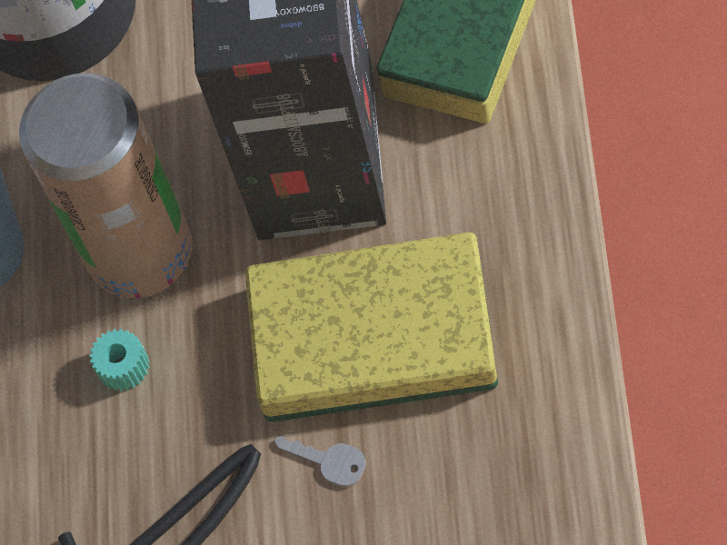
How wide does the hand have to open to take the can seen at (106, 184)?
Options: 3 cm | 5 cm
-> 5 cm
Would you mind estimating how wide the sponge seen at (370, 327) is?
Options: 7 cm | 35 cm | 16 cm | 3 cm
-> 7 cm
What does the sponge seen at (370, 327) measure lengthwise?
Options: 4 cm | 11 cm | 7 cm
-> 11 cm
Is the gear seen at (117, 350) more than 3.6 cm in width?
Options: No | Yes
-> No
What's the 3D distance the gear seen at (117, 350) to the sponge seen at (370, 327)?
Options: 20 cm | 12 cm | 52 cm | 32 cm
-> 12 cm
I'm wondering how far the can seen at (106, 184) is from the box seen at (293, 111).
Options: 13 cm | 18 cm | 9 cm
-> 9 cm
